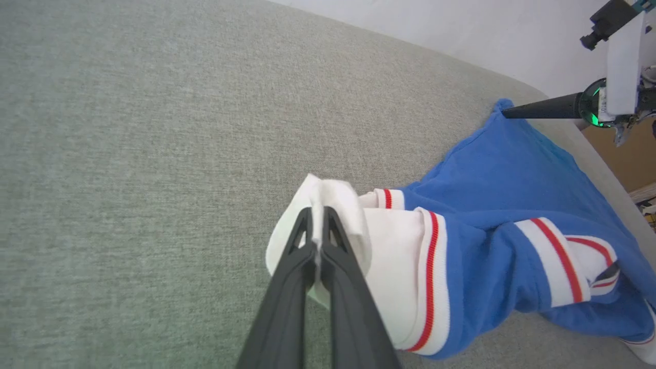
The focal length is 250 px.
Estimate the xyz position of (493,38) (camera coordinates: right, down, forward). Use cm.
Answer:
(36.7, -30.7, 53.8)

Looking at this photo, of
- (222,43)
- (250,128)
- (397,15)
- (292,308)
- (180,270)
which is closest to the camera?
(292,308)

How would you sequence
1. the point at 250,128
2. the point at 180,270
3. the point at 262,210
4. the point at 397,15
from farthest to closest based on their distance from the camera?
the point at 397,15, the point at 250,128, the point at 262,210, the point at 180,270

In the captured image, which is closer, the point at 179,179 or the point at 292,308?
the point at 292,308

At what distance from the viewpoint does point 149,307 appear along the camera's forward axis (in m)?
0.105

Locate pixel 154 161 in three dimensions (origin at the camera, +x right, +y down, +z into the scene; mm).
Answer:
(-90, -9, 132)

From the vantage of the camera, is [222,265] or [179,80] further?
[179,80]

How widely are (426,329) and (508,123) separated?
29.7 cm

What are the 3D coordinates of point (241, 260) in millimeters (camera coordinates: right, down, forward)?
(-42, 40, 125)

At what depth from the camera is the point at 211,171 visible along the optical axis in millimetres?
140

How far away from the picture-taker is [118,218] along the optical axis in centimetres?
11.5

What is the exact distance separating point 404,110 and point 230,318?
214mm

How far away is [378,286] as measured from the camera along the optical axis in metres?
0.116

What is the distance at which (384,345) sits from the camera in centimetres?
5.3

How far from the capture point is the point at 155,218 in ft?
0.394

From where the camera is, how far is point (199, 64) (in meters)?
0.180

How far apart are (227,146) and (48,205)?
0.085 meters

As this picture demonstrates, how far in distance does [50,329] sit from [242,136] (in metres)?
0.121

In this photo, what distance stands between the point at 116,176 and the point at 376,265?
13.5 centimetres

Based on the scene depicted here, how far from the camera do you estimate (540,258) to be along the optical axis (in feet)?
0.442

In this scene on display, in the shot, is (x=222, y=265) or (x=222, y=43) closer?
(x=222, y=265)

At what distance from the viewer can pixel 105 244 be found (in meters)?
0.108

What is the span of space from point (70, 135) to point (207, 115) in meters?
0.068
